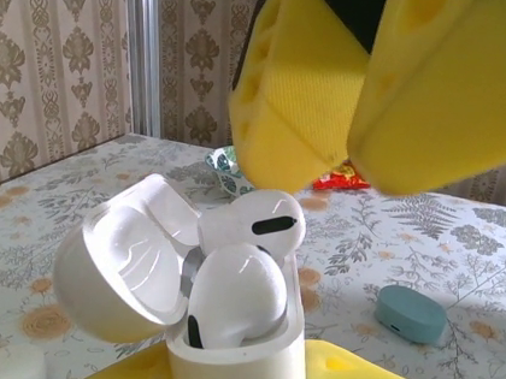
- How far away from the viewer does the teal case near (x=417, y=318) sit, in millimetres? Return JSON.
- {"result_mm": 386}
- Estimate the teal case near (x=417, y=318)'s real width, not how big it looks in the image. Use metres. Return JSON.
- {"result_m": 0.056}
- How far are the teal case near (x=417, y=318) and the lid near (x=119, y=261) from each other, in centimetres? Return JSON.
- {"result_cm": 37.0}
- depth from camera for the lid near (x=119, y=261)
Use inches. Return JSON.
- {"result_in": 2.6}
